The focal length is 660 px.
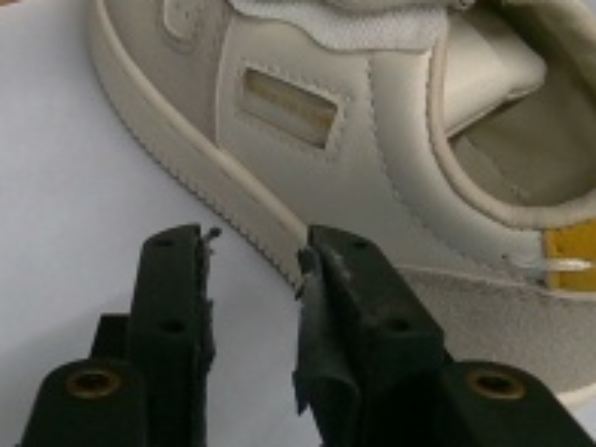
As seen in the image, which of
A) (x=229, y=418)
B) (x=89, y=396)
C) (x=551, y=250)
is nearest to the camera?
(x=89, y=396)

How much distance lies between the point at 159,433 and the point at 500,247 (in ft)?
0.208

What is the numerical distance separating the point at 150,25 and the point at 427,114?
72mm

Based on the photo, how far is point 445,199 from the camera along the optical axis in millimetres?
112

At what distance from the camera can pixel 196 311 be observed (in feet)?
0.271

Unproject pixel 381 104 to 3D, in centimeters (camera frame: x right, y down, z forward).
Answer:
(1.4, -2.0, 11.8)

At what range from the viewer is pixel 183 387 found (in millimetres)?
74

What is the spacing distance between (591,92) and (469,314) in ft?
0.189

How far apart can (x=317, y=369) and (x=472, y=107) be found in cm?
8.0

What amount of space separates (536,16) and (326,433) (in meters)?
0.101

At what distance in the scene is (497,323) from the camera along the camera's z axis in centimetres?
12.0

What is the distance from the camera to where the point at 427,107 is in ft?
0.378

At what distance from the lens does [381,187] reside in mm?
119

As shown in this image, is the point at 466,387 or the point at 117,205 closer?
the point at 466,387

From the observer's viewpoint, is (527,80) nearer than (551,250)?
No

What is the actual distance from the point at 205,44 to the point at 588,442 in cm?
10.6

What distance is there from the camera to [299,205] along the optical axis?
13.7 centimetres

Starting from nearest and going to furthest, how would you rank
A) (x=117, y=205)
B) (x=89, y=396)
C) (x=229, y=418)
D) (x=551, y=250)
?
(x=89, y=396) → (x=551, y=250) → (x=229, y=418) → (x=117, y=205)

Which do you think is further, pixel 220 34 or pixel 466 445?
pixel 220 34

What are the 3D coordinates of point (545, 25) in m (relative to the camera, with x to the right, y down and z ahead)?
(0.049, -0.040, 0.144)

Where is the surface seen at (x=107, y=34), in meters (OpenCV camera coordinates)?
(-0.047, -0.047, 0.160)

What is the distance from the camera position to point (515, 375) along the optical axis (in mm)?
76

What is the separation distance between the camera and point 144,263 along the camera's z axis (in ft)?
0.303
